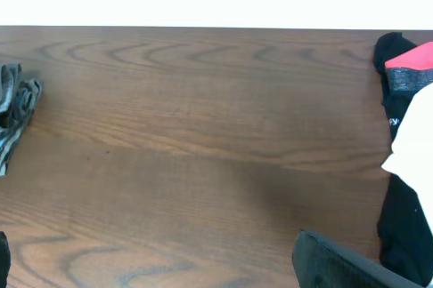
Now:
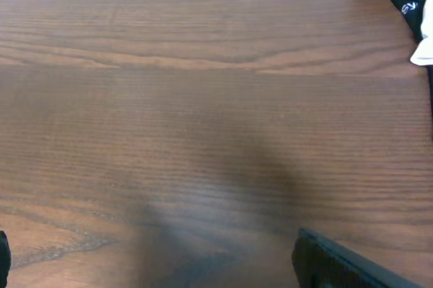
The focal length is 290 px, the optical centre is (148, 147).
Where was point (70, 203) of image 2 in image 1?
[171, 243]
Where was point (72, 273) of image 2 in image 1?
[175, 280]
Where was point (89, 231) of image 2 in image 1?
[182, 259]
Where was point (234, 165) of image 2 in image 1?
[259, 230]
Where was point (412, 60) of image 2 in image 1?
[383, 165]
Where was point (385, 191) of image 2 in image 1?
hidden
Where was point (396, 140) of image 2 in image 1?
[356, 223]
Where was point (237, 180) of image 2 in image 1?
[259, 239]
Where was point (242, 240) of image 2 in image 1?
[259, 272]
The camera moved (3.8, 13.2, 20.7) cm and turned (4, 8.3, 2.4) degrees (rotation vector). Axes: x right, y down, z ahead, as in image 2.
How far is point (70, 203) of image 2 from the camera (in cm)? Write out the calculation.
Same point in image 1: (171, 243)
Lens distortion: small
Without the rotation = (171, 243) rotated by (-4, -8.3, -2.4) degrees = (133, 266)
Shift in x = 133 - 70 = 63 px
Pixels from centre = 133 - 148 = -15 px
Depth = (focal length * move right - pixels from centre * move ahead) / shift = (290 * 3.8 - (-15) * 20.7) / 63 = (1102 - (-310.5)) / 63 = 1412.5 / 63 = 22.4 cm
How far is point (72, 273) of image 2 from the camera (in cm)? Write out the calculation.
Same point in image 1: (175, 280)
Lens distortion: small
Without the rotation = (175, 280) rotated by (-4, -8.3, -2.4) degrees = (139, 304)
Shift in x = 139 - 72 = 67 px
Pixels from centre = 139 - 148 = -9 px
Depth = (focal length * move right - pixels from centre * move ahead) / shift = (290 * 3.8 - (-9) * 20.7) / 67 = (1102 - (-186.3)) / 67 = 1288.3 / 67 = 19.2 cm
